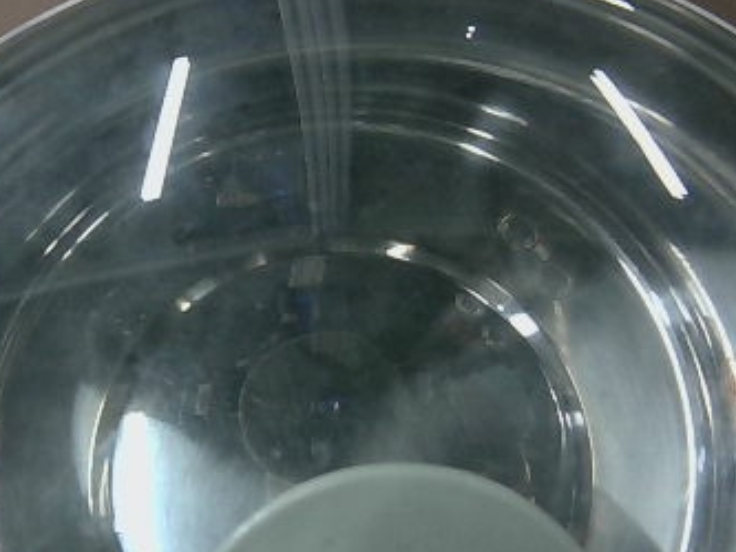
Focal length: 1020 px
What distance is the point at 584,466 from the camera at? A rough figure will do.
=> The point at 584,466 sits about 0.28 m away.
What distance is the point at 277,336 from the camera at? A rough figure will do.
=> The point at 277,336 sits about 0.27 m away.
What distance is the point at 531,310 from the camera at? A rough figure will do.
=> The point at 531,310 sits about 0.27 m away.
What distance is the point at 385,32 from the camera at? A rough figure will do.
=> The point at 385,32 sits about 0.20 m away.
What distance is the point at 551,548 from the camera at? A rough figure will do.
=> The point at 551,548 sits about 0.15 m away.
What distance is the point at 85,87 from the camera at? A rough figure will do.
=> The point at 85,87 sits about 0.20 m away.
